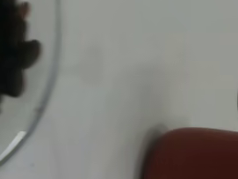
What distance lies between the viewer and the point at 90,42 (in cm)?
33.4

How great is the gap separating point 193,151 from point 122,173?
5.4cm

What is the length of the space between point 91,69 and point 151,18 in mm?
105

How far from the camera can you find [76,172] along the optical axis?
1.035 ft

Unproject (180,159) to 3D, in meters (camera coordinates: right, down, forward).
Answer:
(0.044, 0.049, 0.380)

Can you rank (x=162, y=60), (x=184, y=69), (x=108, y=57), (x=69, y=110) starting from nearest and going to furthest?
(x=69, y=110) → (x=108, y=57) → (x=162, y=60) → (x=184, y=69)

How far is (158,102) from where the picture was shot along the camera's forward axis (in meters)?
0.43

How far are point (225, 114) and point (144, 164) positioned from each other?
0.22 m

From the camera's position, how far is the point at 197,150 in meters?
0.38

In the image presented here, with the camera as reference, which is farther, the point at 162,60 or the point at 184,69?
the point at 184,69

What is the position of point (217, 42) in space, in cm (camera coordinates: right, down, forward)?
(10.6, -5.0, 57.7)

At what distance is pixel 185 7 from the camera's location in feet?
1.61

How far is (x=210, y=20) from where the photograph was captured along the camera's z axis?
1.825ft

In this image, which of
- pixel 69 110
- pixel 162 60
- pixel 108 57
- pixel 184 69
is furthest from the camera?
pixel 184 69

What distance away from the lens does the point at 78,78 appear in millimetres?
320

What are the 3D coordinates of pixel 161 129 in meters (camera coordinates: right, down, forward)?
(0.034, 0.032, 0.428)

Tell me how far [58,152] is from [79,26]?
0.08m

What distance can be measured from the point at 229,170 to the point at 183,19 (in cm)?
17.0

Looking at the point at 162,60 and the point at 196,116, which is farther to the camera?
the point at 196,116

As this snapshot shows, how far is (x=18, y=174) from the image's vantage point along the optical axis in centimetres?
26.8

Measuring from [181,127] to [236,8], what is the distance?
245 mm

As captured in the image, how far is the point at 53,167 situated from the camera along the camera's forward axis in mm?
295
